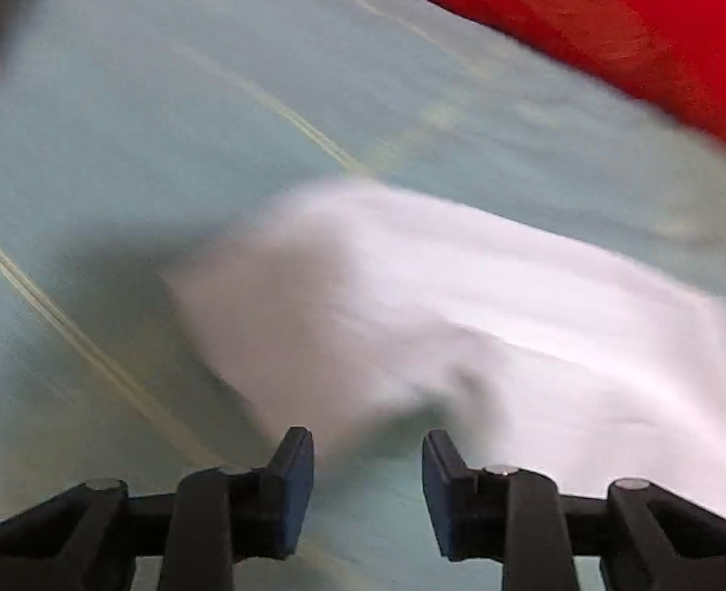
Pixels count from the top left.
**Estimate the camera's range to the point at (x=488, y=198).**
11.1in

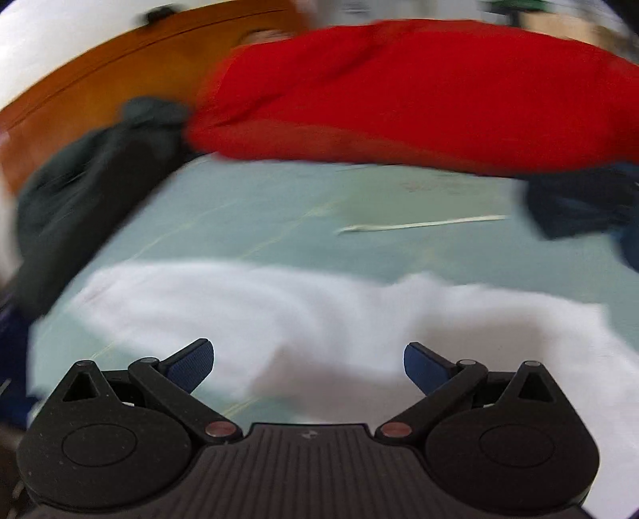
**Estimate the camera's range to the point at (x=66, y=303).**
14.2in

